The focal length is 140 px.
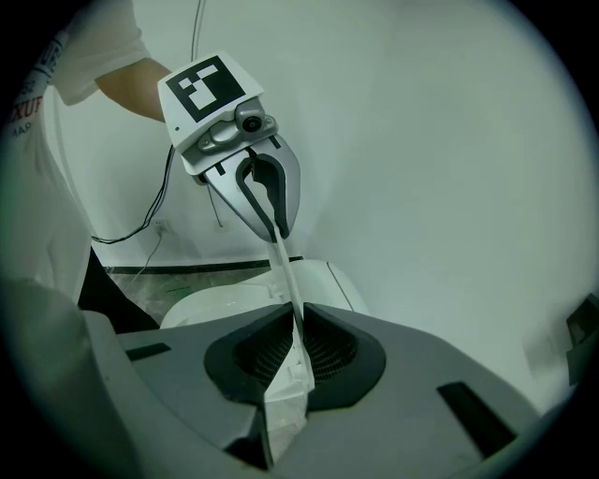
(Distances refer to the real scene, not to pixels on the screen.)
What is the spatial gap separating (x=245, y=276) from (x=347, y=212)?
2.606 ft

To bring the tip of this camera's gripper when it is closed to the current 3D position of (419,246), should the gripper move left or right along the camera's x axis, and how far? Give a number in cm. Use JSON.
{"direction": "right", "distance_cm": 40.7}

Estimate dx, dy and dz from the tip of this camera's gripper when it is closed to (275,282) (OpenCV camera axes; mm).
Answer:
(-82, 114, 391)

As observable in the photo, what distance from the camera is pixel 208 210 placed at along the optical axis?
60.8 cm

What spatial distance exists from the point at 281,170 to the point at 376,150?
581 millimetres

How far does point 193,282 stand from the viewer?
2.570 ft

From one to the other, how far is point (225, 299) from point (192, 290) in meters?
0.541

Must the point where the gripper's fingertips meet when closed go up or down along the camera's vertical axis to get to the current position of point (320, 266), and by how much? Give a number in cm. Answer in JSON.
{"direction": "down", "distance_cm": 3.9}

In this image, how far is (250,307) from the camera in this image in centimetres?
44.9

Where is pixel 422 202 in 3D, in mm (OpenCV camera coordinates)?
(403, -111, 373)

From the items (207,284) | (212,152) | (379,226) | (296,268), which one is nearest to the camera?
(212,152)

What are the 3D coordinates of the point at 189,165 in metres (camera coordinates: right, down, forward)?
(-0.107, -0.069, 0.107)

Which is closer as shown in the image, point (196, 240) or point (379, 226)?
point (379, 226)

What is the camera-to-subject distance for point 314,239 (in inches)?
37.97

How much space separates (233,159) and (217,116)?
0.044 metres

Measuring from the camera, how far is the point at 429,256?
36.0 cm

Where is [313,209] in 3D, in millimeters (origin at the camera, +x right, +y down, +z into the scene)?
(79, -166, 846)

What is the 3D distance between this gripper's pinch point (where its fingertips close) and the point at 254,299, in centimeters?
42.4

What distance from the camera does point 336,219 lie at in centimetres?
76.5

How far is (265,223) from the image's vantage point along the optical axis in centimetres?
14.3

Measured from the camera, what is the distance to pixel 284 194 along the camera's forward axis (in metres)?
0.146

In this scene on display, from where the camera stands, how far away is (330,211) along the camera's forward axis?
2.625ft

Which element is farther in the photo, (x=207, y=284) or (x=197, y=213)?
(x=207, y=284)

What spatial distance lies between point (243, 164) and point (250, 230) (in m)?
0.699

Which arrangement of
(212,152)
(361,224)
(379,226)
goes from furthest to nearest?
(361,224)
(379,226)
(212,152)

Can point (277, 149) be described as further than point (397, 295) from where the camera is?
No

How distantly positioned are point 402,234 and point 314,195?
0.496 metres
